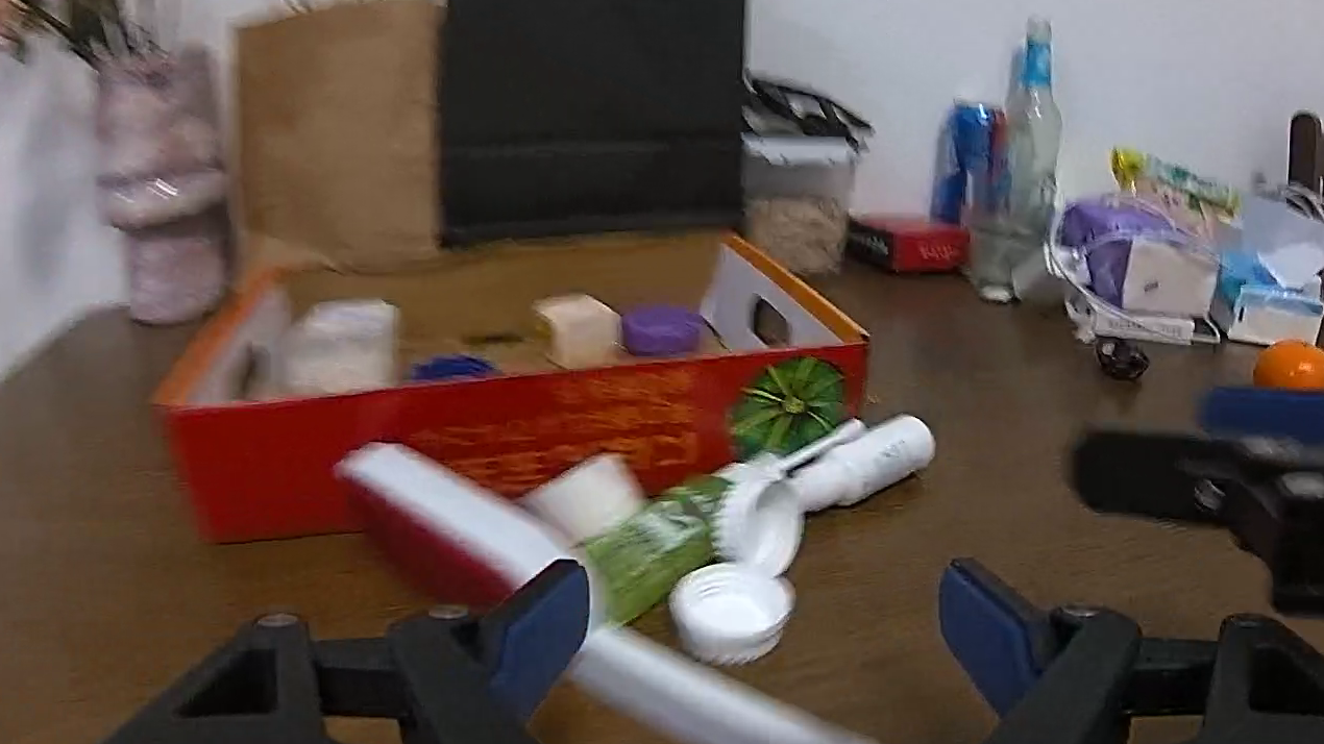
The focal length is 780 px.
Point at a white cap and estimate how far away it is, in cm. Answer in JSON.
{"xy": [731, 610], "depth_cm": 26.7}
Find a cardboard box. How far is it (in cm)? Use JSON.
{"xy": [256, 465], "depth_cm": 28.0}
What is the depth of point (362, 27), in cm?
55.2
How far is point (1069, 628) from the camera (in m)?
0.102
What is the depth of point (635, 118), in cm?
60.2
